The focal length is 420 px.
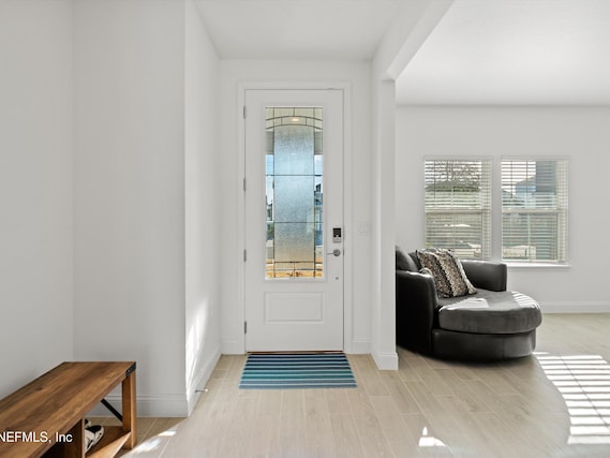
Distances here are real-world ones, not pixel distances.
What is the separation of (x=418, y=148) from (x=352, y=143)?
5.81 feet

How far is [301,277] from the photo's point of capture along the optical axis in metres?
3.78

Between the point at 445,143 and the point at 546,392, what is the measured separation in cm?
317

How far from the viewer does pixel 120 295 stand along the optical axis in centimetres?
253

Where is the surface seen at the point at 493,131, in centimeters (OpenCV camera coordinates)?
(233, -120, 526)

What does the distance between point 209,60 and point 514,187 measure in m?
4.03

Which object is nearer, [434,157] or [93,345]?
[93,345]

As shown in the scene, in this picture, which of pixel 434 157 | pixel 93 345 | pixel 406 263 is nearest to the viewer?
pixel 93 345

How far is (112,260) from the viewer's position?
2.52 metres

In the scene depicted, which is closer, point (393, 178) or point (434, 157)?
point (393, 178)

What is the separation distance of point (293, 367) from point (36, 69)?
2642 millimetres

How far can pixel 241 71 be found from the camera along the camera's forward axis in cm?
372

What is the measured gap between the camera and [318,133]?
3.76 metres

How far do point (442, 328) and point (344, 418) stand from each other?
1423 mm

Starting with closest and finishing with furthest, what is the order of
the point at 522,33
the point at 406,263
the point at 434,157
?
the point at 522,33 < the point at 406,263 < the point at 434,157

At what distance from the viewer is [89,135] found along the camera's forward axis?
2511mm

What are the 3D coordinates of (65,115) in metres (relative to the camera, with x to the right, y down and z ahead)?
(-1.39, -0.66, 2.43)

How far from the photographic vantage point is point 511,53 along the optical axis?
3597 millimetres

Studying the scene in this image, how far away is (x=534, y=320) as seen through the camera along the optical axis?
3.55 m

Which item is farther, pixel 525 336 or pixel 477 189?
pixel 477 189

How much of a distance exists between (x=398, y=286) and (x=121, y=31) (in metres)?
2.91

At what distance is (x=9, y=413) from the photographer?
1648 mm

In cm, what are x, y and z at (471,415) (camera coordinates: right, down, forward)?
(99, 111, 254)
